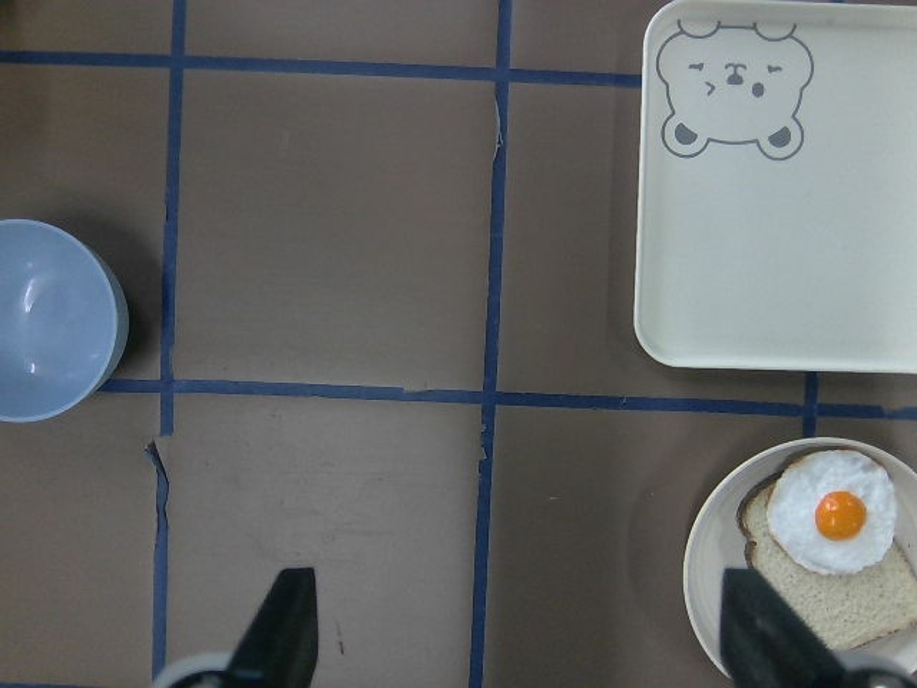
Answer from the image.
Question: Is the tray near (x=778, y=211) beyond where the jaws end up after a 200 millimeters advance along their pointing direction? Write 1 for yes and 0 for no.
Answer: 1

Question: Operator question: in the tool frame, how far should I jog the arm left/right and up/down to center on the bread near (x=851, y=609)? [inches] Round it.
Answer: To center the bread near (x=851, y=609) on the tool axis, the gripper moves 11 inches to the right and 7 inches down.

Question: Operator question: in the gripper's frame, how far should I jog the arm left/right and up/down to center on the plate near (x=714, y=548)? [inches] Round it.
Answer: It's 7 inches to the right and 5 inches down in the gripper's frame.

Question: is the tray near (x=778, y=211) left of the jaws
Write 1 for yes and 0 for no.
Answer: 0

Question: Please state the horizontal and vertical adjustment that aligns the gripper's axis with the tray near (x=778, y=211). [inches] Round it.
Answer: The alignment correction needed for the tray near (x=778, y=211) in the tool frame is 9 inches to the right and 5 inches up.

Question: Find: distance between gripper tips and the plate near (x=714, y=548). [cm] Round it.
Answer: About 39 centimeters from the plate near (x=714, y=548).

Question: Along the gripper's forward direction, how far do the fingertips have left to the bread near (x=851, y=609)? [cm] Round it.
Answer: 30 centimeters.

